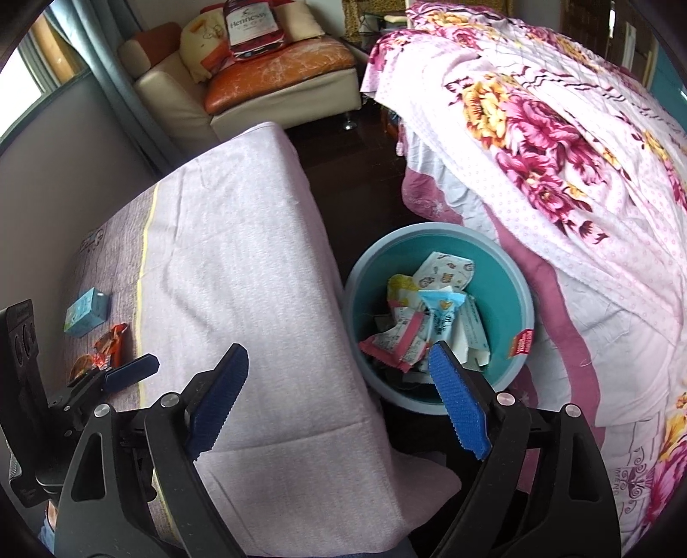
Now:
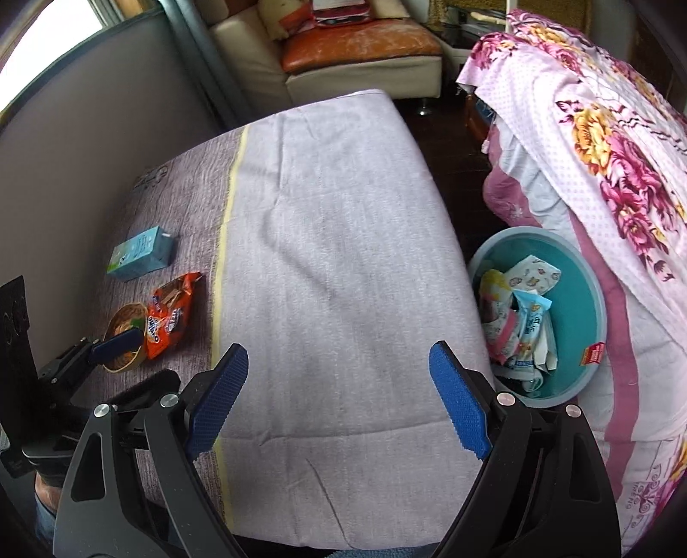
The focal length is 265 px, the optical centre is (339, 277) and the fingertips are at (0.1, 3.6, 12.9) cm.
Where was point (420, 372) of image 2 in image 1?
[284, 390]
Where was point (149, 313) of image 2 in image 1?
[93, 361]
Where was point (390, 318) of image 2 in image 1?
[255, 344]
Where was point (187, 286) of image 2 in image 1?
[116, 336]
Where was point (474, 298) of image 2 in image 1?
[340, 313]
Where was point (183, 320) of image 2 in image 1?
[115, 364]
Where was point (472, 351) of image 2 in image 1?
[331, 368]
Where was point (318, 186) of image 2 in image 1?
[202, 233]
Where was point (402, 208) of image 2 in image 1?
[264, 240]
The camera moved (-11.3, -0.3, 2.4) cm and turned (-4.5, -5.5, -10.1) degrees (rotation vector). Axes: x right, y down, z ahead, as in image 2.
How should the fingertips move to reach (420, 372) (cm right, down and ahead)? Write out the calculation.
Match in image 1: (284, 390)
Lens distortion: too large to triangulate
Depth by eye ≈ 20.6 cm
Right of the camera ≈ 6.9 cm
Down from the camera ≈ 8.1 cm
From the fingertips = (right, down, depth) - fingertips = (6.9, 8.1, 20.6) - (0.1, 3.6, 12.9) = (6.8, 4.5, 7.7) cm
Between the fingers? no
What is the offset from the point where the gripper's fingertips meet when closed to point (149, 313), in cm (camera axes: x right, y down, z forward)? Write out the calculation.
Match in image 1: (93, 361)
Lens distortion: too large to triangulate
Depth by eye ≈ 24.8 cm
Right of the camera ≈ -22.0 cm
Down from the camera ≈ 4.2 cm
From the fingertips = (right, down, depth) - fingertips = (-22.0, 4.2, 24.8) - (0.1, 3.6, 12.9) = (-22.1, 0.6, 11.9) cm
Between the fingers? no
